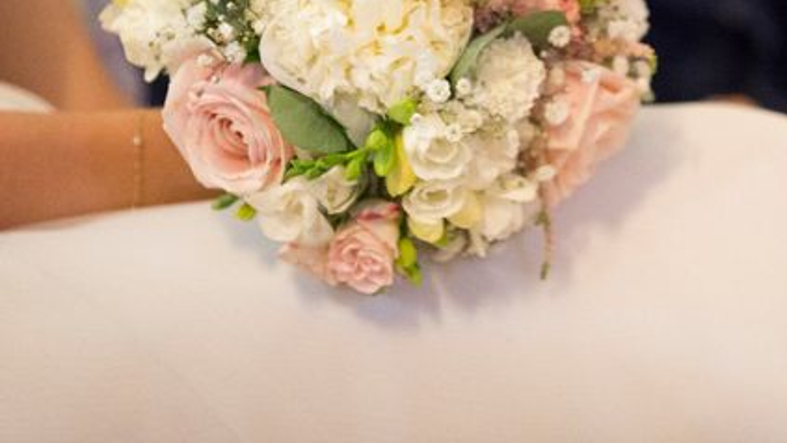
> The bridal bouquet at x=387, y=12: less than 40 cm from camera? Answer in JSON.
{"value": false}
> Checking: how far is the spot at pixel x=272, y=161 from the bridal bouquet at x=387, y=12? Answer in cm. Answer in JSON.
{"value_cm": 8.0}
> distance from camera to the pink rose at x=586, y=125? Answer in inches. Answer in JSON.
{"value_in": 35.5}
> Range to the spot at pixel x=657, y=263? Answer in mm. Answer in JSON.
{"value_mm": 926}
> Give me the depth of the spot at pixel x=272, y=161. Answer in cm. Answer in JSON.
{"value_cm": 85.9}
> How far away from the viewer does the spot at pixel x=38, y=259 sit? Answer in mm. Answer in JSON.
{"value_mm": 885}
